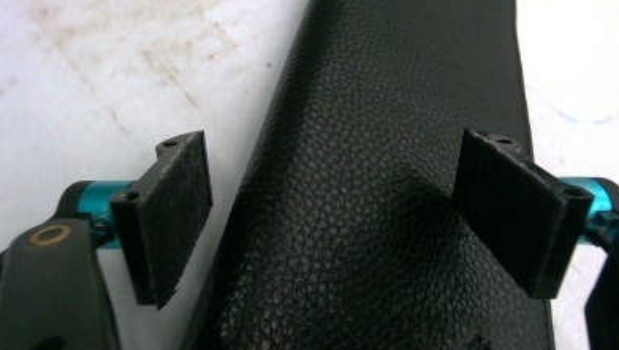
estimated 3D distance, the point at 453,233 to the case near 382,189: 0.9 inches
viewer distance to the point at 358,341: 2.9 inches
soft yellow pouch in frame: NO
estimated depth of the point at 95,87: 4.2 inches
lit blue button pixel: not in this picture
